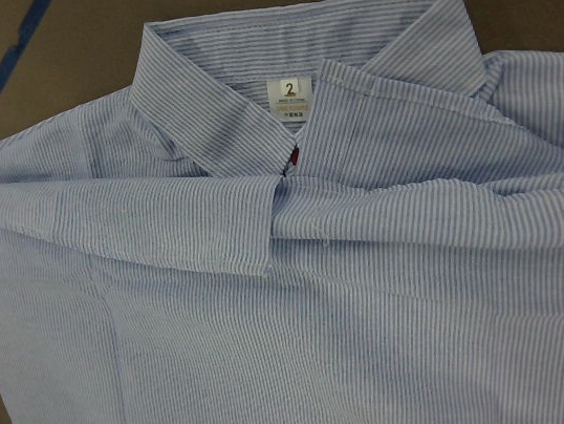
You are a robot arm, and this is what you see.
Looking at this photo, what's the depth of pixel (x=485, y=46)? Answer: Pixel (x=485, y=46) sits about 22.8cm away.
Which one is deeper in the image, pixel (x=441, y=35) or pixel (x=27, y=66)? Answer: Looks like pixel (x=27, y=66).
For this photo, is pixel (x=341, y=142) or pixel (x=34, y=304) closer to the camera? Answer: Pixel (x=341, y=142), it seems.
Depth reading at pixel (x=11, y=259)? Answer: Maybe 35.2cm.
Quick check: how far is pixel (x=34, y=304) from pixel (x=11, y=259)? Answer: It comes to 3.8cm.
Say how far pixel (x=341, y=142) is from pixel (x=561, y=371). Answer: Straight line: 16.4cm.
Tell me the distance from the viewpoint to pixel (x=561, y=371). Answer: I'd say 25.6cm.
